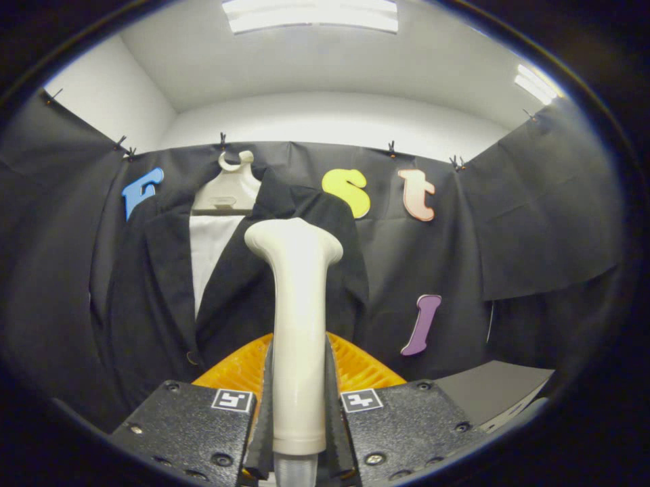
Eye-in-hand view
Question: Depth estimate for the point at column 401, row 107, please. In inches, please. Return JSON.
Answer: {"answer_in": 55.7}

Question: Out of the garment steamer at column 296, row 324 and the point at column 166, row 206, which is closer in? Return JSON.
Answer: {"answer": "garment steamer at column 296, row 324"}

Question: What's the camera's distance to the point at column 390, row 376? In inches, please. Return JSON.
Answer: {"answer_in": 3.3}

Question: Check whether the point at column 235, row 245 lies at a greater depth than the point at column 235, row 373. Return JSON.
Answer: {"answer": true}

